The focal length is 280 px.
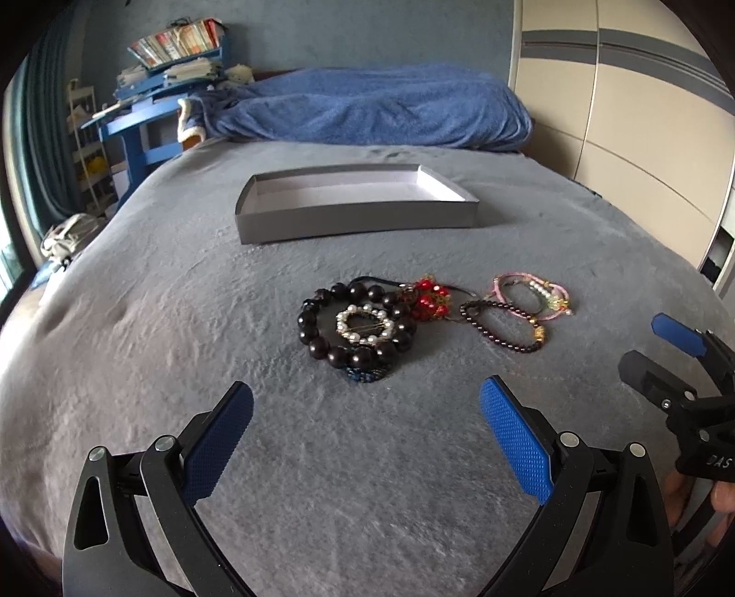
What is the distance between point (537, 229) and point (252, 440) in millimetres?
447

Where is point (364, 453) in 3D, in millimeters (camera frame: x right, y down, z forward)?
(-2, 78, 134)

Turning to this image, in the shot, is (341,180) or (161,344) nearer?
(161,344)

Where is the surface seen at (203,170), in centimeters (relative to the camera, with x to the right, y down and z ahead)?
(-41.0, -33.2, 56.1)

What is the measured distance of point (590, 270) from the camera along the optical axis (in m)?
0.29

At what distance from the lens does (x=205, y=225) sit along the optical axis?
33.2 centimetres

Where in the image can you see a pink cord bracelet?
[537, 294]

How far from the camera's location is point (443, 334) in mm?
204

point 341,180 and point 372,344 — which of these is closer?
point 372,344

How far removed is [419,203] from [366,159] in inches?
15.01

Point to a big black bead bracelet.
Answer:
(317, 317)

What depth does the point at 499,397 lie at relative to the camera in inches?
3.70

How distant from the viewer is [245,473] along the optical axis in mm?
118

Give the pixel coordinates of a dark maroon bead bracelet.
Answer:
(503, 330)

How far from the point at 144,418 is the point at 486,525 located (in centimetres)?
20.8

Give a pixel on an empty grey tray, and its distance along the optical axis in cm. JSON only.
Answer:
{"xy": [358, 220], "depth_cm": 30.3}

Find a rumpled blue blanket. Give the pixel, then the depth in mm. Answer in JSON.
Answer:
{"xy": [367, 110], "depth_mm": 851}

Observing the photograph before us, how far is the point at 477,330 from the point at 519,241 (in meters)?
0.20

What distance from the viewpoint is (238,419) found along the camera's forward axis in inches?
3.63

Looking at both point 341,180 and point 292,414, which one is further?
point 341,180

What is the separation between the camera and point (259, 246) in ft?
0.95

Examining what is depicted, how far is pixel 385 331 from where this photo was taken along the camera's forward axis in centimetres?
18.8
